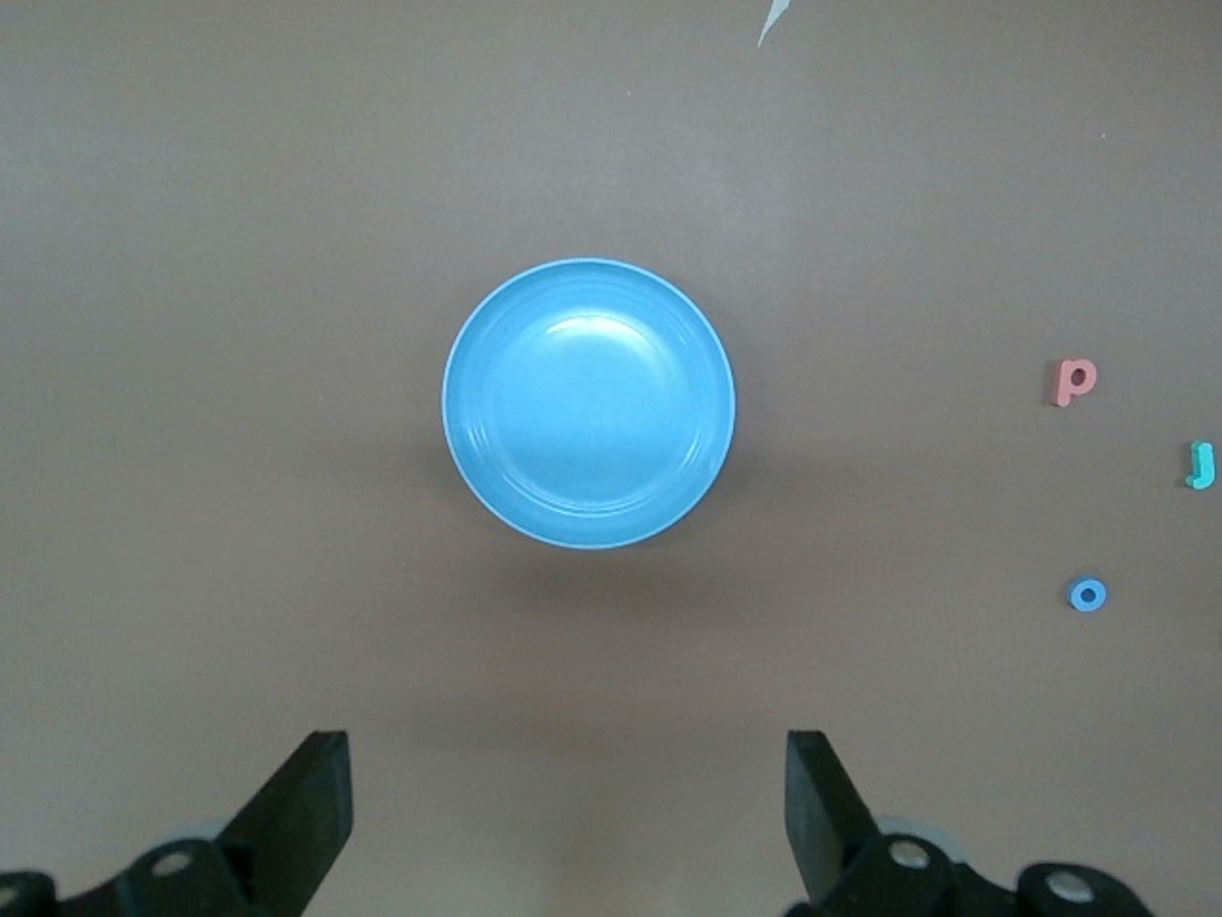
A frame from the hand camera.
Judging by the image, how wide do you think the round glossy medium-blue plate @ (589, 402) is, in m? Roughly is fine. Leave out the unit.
0.20
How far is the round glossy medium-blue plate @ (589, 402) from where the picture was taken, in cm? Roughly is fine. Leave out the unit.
52
